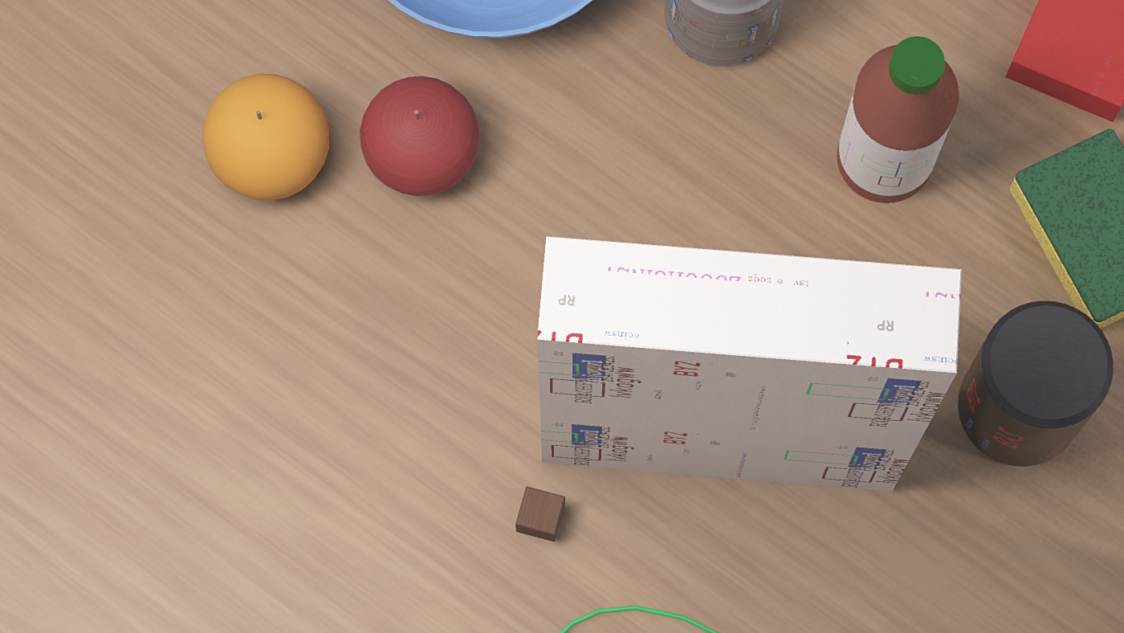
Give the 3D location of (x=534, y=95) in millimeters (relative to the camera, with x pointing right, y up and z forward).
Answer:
(-17, 137, 1750)

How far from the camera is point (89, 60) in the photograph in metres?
1.76

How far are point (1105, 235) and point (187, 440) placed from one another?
563 millimetres

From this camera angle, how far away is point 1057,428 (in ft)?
5.21

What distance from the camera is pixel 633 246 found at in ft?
4.66

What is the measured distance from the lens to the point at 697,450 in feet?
5.32

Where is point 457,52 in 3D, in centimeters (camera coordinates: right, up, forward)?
(-6.5, 16.4, 175.7)

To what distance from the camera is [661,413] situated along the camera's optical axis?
1539 mm

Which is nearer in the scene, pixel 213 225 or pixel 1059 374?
pixel 1059 374

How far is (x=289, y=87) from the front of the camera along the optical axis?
66.41 inches

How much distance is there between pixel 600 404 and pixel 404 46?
1.096 ft

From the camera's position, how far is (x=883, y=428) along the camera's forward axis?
1531 millimetres

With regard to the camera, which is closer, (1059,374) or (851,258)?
(1059,374)

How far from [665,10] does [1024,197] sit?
24.7cm

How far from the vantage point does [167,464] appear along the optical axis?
168.9 cm

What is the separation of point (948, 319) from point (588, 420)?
246 millimetres

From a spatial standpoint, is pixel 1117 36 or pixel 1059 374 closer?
pixel 1059 374
